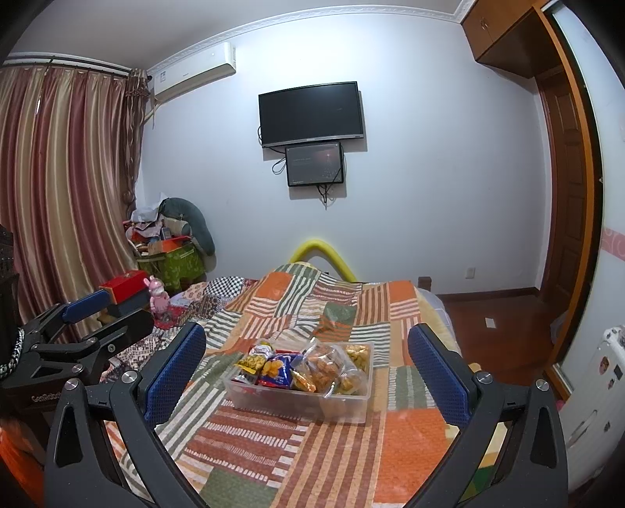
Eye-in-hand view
What's the distance from my viewpoint to the spot at pixel (512,274), in m? Answer: 1.55 metres
What's the distance from my viewpoint to the spot at pixel (198,174), in m? Answer: 1.82 metres
What's the distance from my viewpoint to the spot at pixel (104,181), in m? Answer: 1.39 metres
What's the distance from my viewpoint to the spot at pixel (239,79), in m? Answer: 1.51 metres
What's the distance from my viewpoint to the spot at pixel (417,423), in m? Answer: 0.29 metres
What's the distance from my viewpoint to the spot at pixel (227,290), in m? Answer: 1.26 metres
What's the depth of the spot at pixel (350,276) in this frame, in m? Answer: 1.82 metres
